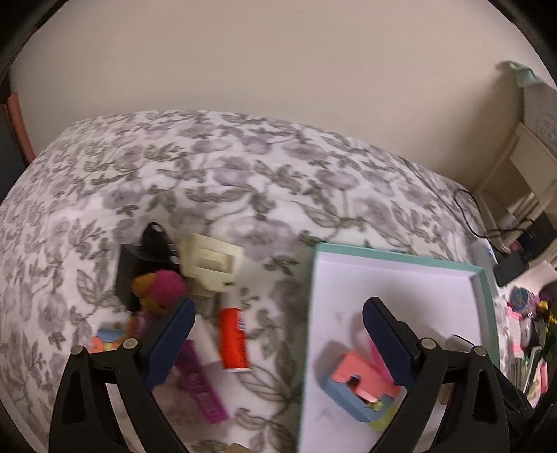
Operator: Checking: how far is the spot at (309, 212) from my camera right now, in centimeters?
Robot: 25.4
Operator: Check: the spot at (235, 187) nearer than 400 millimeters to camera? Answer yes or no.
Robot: yes
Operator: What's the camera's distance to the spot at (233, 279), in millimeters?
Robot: 190
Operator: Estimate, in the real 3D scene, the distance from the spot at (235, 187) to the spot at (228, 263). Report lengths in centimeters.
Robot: 11.1
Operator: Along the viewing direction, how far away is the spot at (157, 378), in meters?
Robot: 0.061
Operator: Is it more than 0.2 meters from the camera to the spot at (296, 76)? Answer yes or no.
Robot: yes
